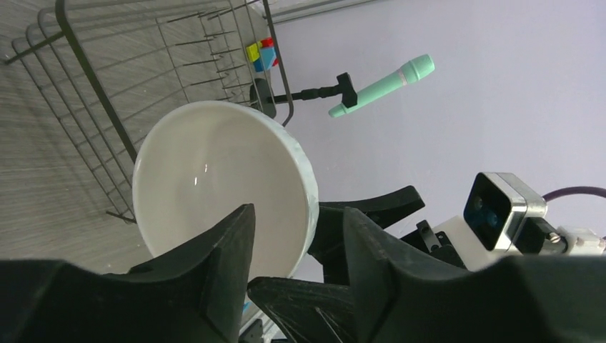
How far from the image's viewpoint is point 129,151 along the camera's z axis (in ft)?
0.897

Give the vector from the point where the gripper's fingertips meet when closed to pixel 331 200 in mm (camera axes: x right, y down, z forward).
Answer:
(80, 58, 691)

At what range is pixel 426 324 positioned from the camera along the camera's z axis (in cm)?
5.6

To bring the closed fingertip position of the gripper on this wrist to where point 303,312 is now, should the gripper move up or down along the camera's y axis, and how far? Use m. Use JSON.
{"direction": "down", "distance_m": 0.059}

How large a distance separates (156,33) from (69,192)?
26.1 centimetres

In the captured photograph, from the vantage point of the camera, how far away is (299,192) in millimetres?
181

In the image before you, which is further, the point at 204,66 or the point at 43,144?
the point at 204,66

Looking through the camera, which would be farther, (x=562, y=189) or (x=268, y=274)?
(x=562, y=189)

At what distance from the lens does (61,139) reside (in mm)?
321

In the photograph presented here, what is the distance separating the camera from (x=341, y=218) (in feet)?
0.785

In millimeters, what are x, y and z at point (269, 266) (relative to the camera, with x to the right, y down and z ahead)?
(-20, 57, 187)

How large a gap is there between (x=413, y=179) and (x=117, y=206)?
63.7 centimetres

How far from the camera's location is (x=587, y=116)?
2.109 ft

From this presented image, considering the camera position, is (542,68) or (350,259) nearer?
(350,259)

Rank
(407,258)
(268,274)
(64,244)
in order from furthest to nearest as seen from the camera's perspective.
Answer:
(64,244) → (268,274) → (407,258)

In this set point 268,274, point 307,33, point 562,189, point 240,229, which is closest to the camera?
point 240,229

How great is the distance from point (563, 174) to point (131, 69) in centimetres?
84.5

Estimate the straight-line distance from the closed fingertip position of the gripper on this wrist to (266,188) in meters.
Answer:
0.055

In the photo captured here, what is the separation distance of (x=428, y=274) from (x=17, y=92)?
1.250ft

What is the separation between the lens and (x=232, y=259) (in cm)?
10.1

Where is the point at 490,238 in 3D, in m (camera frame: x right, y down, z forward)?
(0.122, 0.043, 0.199)

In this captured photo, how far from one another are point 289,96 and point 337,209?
0.467 meters

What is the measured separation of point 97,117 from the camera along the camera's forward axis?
1.176ft

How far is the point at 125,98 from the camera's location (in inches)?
15.61

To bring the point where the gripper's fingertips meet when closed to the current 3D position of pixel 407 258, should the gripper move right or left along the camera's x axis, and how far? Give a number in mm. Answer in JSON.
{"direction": "right", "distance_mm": 31}

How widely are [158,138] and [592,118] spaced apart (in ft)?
2.735

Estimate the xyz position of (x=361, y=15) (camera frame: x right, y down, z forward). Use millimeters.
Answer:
(150, -399, 781)
